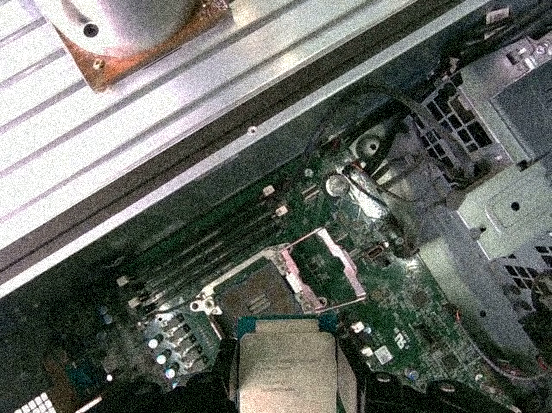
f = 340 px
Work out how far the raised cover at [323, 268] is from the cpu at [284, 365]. around 0.163 m
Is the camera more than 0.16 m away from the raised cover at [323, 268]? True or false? true
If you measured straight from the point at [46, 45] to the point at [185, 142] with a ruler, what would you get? around 0.293 m
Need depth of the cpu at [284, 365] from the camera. around 0.141 m
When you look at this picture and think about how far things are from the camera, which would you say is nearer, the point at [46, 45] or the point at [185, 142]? the point at [185, 142]
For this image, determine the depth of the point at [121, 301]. around 0.293 m
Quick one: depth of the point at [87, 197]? around 0.152 m
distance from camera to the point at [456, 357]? around 0.294 m
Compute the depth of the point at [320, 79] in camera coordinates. around 0.161 m
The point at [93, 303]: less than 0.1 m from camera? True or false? false
